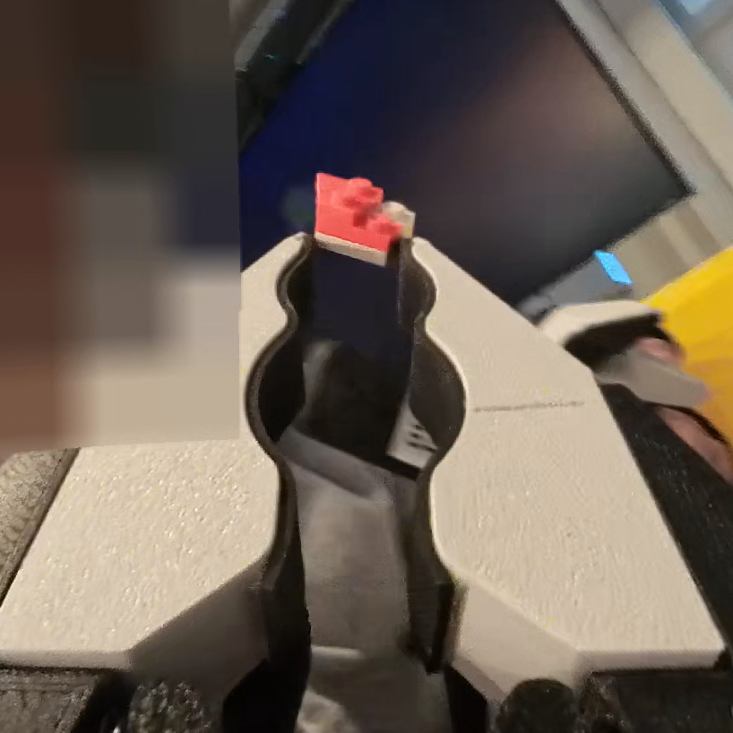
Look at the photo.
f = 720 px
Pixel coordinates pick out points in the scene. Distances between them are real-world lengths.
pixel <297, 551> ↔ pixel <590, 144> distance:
168.2 cm
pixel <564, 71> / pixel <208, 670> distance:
172.2 cm
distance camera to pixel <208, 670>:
7.2 cm
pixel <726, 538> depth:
7.6 cm
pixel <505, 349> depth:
10.1 cm
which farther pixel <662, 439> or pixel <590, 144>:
pixel <590, 144>
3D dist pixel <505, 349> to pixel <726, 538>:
3.7 cm
